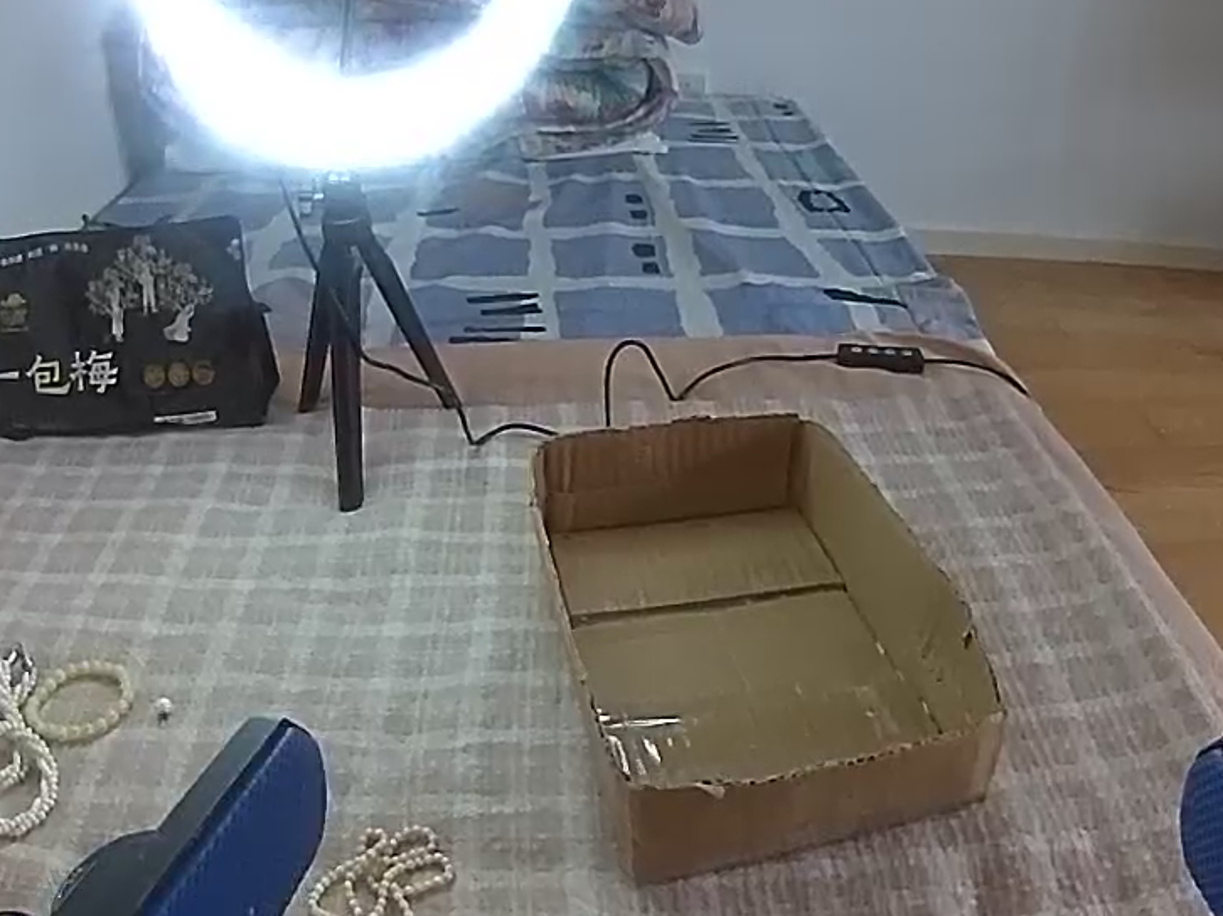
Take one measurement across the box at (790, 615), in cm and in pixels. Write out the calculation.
True size ~ 18.5 cm
Endpoints: (576, 668), (945, 578)
Size in the image = sqrt((945 - 576)**2 + (668 - 578)**2) = 380 px
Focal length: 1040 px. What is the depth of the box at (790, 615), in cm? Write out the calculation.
Distance = focal length * true size / size in the image = 1040 * 18.5 / 380 = 50.6 cm
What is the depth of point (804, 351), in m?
0.831
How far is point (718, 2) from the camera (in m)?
1.730
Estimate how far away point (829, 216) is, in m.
1.212
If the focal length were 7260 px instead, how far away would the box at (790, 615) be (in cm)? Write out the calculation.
Distance = focal length * true size / size in the image = 7260 * 18.5 / 380 = 353.4 cm
